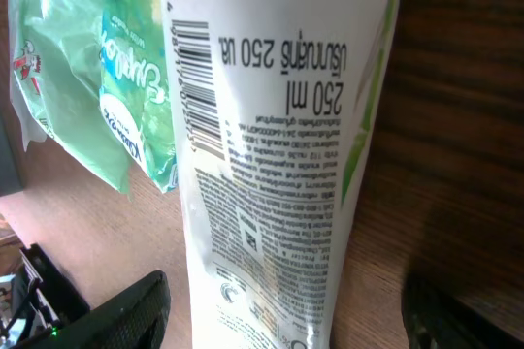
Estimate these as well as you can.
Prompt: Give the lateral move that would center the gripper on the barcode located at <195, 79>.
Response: 16 millimeters to the left

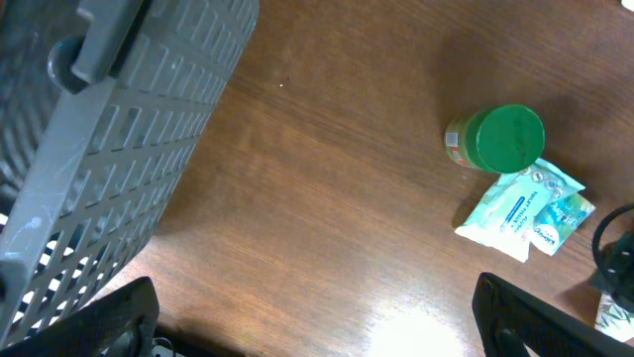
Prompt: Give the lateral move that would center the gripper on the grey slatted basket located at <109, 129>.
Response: 108 millimeters to the left

